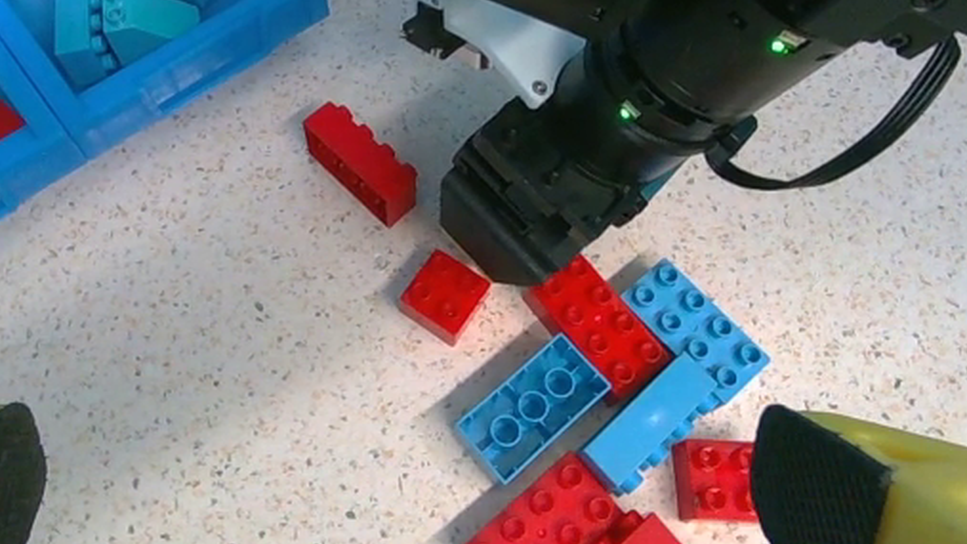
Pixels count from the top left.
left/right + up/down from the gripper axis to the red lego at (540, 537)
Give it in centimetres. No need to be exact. right by 6; down by 19
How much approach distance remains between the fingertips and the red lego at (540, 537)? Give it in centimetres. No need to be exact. 13
